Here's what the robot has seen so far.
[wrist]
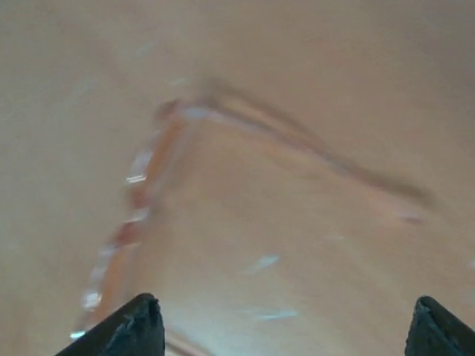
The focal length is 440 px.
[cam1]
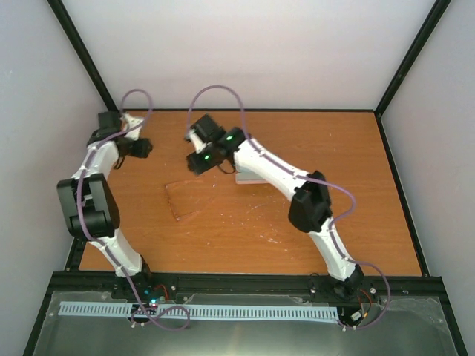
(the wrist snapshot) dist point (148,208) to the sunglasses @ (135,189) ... 1.6 centimeters
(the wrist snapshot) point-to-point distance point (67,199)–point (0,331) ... 9.9 centimeters
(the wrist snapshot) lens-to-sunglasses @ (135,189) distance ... 29.1 centimeters
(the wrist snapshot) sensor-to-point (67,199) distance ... 30.6 centimeters
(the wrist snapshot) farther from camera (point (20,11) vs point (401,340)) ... point (20,11)
